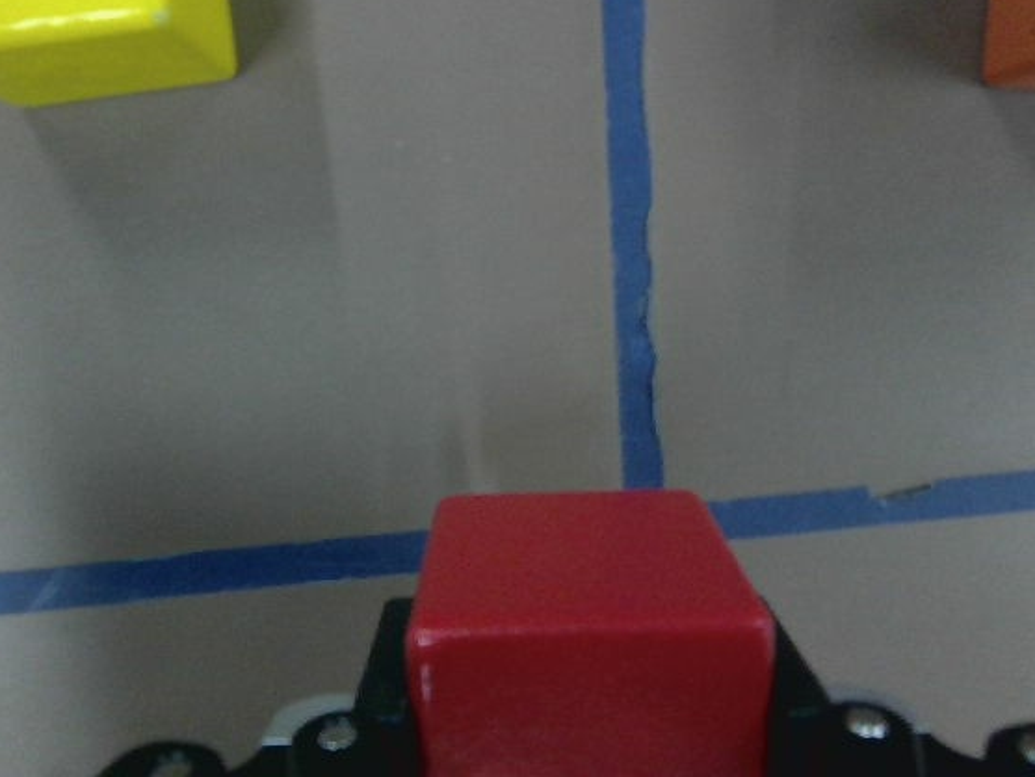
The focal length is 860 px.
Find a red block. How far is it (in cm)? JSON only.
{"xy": [593, 629], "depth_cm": 11.6}
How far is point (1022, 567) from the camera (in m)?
0.203
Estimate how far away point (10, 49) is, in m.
0.152
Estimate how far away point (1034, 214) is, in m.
0.196
